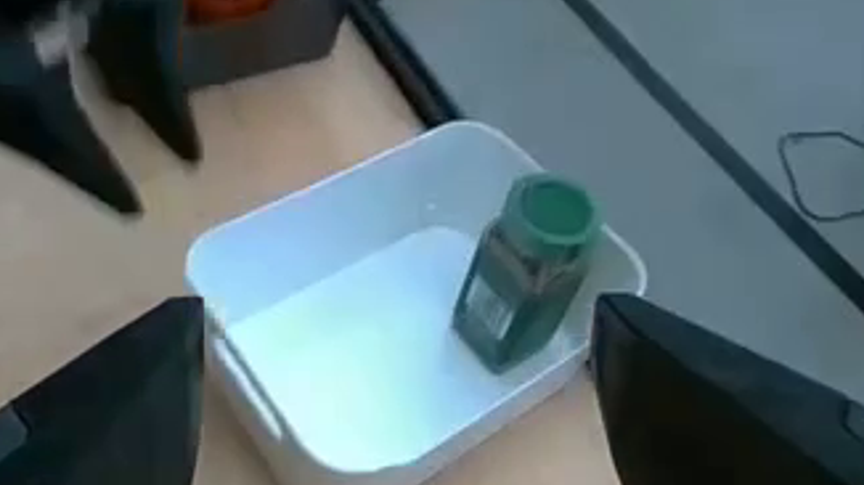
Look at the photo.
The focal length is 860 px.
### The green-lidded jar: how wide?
My estimate is 4.9 centimetres.

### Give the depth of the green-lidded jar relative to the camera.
It's 39.3 centimetres away.

